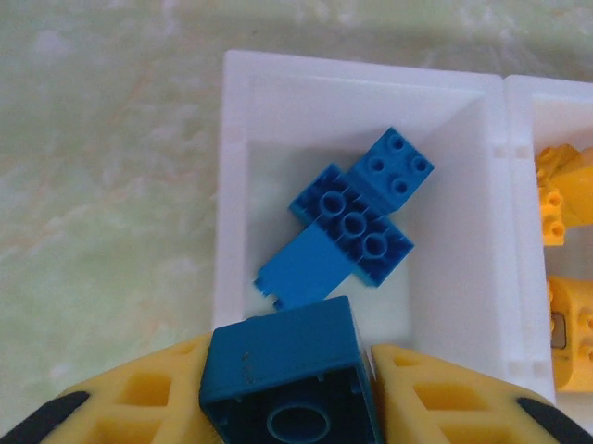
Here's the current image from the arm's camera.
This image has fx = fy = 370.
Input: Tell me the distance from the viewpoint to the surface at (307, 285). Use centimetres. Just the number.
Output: 17.7
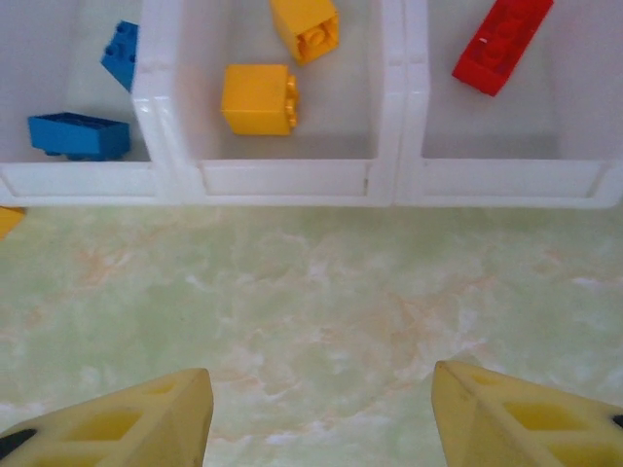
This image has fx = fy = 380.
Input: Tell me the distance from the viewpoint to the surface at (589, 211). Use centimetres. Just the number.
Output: 23.3
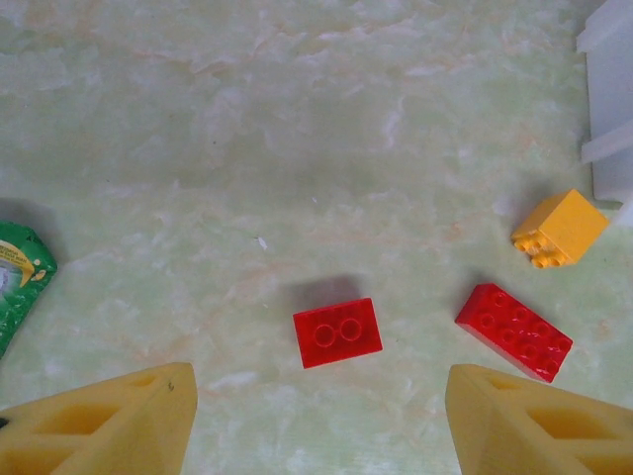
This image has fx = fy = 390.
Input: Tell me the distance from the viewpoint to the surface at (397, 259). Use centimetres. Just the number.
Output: 26.2
